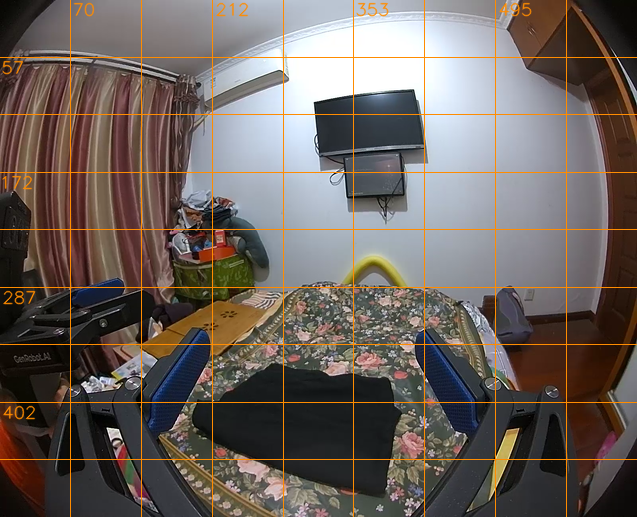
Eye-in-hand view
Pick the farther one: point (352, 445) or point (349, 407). point (349, 407)
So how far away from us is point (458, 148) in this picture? 131 cm
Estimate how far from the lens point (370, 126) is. 143 cm
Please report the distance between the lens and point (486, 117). 115 cm
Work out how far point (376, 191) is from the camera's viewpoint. 152 cm
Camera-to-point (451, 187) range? 140 cm
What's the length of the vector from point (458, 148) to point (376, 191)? 67 cm
